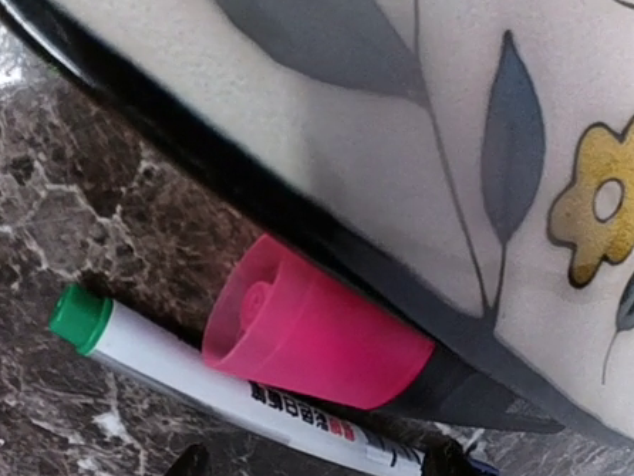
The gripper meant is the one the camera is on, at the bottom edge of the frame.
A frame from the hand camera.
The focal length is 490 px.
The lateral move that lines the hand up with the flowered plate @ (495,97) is 2.4cm right.
